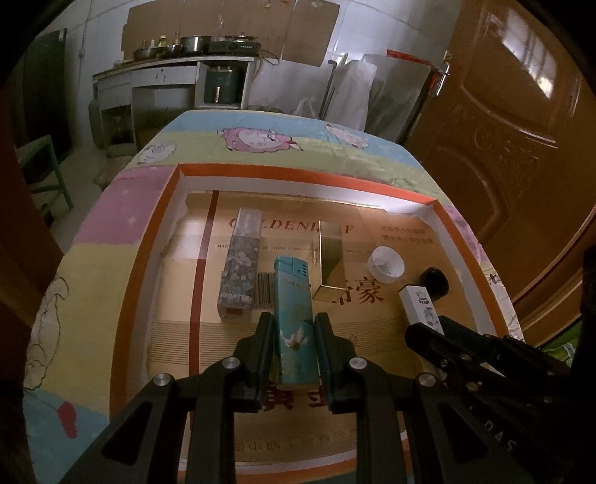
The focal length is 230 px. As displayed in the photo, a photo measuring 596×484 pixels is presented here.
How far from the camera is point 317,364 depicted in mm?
108

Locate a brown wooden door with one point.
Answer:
(503,130)

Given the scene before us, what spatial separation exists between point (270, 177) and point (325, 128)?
11.59 inches

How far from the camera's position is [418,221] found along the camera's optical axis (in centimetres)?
25.1

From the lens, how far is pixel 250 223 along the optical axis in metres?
0.16

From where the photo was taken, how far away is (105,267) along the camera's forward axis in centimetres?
13.2

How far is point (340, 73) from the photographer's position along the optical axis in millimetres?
1026

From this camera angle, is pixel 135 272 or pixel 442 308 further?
pixel 442 308

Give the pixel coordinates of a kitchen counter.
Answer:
(178, 67)

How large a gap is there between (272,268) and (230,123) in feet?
1.07

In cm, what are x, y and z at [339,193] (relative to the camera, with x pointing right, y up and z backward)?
(4.6, 7.0, -22.9)

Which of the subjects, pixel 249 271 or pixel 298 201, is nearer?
pixel 249 271

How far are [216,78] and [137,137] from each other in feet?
2.43

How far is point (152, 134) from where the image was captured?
124.4cm

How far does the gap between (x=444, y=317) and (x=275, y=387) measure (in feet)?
0.43

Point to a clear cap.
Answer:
(385, 264)

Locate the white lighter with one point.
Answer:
(419, 303)

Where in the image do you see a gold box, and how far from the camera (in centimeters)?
[329, 260], 15.5 centimeters

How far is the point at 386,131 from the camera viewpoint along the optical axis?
1.19 m

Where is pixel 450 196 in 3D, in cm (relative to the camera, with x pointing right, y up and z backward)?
(54.4, 22.4, -64.4)

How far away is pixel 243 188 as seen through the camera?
0.21 metres

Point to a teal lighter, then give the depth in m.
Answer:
[292, 294], 0.131 m

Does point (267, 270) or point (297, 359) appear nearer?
point (297, 359)
